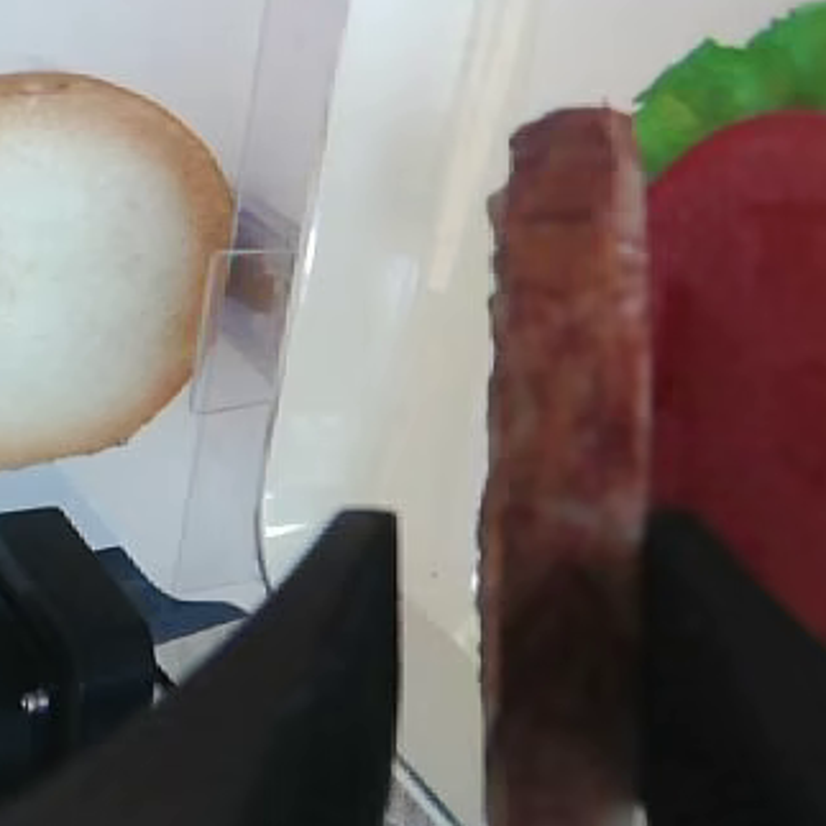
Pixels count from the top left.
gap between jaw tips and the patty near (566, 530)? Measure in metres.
Roughly 0.019 metres.
